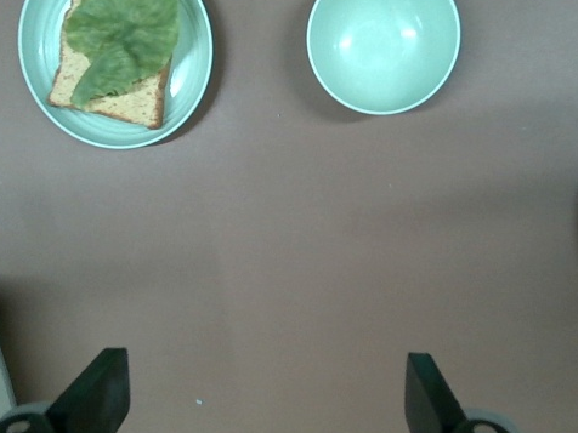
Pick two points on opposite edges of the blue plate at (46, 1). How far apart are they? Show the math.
Physical span ~ 19.7 cm
Edge pixels: (18, 44), (213, 44)
Span in pixels = 213 - 18 = 195 px
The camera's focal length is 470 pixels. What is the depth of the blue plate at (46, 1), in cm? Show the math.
Depth = focal length * physical span / span in pixels = 470 * 19.7 / 195 = 47.5 cm
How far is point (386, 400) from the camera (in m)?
0.54
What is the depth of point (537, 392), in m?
0.52
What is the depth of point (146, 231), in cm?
51.9
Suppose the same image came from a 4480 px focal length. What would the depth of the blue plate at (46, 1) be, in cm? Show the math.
Depth = focal length * physical span / span in pixels = 4480 * 19.7 / 195 = 452.6 cm
